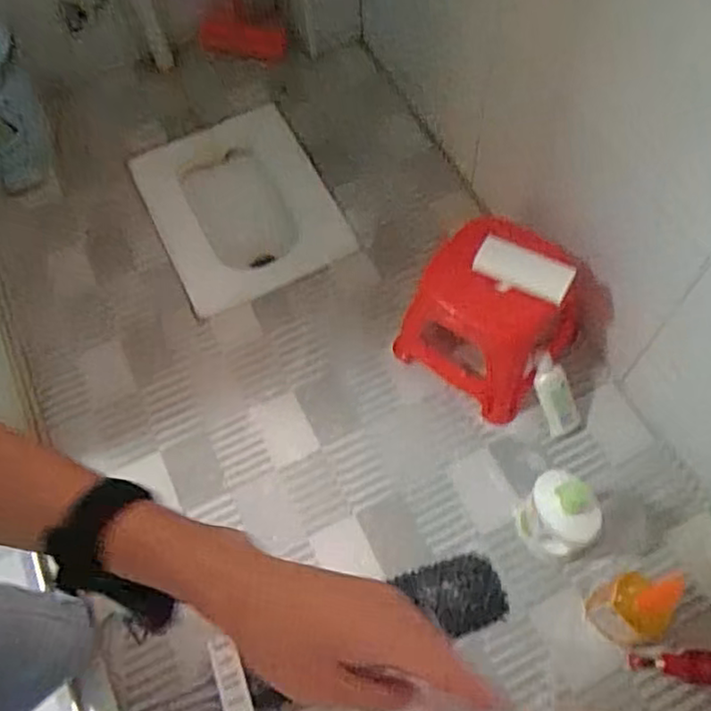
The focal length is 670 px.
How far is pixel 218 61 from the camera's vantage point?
197.5 cm

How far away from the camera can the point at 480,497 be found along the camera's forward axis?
128.1 centimetres

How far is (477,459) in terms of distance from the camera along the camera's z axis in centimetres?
132.1

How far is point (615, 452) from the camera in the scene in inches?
53.27

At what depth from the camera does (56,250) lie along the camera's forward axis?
5.237 feet

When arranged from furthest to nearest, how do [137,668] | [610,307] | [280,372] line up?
1. [280,372]
2. [610,307]
3. [137,668]

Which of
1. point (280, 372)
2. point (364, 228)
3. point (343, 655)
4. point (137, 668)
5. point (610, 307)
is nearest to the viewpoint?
point (343, 655)

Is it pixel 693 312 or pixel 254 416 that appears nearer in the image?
pixel 693 312

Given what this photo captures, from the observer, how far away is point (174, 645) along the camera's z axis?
117.3 centimetres

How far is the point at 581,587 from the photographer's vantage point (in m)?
1.213

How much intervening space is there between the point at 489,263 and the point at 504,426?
34.7cm

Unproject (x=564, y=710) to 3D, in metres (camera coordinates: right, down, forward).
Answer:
(0.353, 0.599, 1.126)

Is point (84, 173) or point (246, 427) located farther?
point (84, 173)

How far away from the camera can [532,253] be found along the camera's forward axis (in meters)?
1.206

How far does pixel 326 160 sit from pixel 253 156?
9.07 inches

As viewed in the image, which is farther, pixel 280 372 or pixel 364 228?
pixel 364 228

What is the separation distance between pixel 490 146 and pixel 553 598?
0.942 metres

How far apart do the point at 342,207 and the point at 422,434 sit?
0.664 metres

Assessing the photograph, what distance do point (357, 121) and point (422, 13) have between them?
1.236 feet

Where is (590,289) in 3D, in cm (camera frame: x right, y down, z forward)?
(45.9, -12.8, 130.3)

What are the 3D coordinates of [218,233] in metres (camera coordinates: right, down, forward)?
(-0.379, -0.337, 1.846)

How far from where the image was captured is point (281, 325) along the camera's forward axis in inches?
60.01

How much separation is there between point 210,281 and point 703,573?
1198 millimetres
